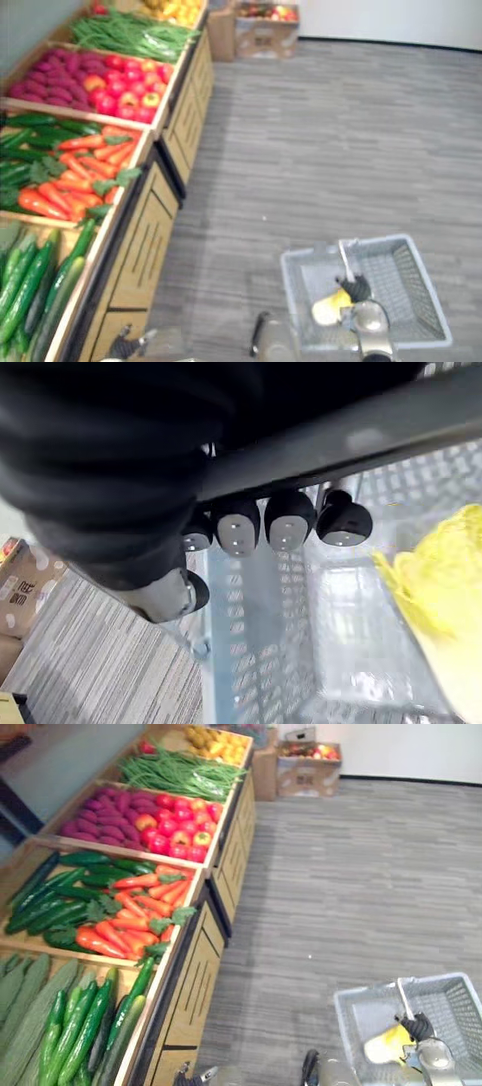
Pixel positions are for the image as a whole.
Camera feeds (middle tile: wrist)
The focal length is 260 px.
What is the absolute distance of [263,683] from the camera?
22.4 cm

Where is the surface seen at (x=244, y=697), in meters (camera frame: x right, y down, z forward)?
(0.003, 0.122, 0.200)

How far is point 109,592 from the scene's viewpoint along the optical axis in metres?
0.076

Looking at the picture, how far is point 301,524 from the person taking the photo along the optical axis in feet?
0.292

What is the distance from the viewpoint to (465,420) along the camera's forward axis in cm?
5.4

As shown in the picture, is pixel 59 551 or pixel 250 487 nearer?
pixel 59 551

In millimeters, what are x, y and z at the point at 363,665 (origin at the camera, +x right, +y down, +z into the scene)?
(135, 135, 283)

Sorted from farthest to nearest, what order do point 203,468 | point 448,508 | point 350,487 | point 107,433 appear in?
point 448,508, point 350,487, point 203,468, point 107,433

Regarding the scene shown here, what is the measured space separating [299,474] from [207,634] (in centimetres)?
14.5

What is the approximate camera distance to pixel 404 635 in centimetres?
27.0

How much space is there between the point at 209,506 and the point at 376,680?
28.4cm

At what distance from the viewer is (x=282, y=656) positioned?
258 millimetres

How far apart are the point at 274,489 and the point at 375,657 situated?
0.278 m

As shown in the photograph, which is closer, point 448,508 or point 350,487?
point 350,487

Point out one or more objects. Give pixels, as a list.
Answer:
- yellow leafy vegetable (460,617)
- mesh basket (260,633)

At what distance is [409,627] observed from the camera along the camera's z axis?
10.53 inches

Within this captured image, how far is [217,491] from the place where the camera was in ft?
0.279

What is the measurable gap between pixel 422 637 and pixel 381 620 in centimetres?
5.6
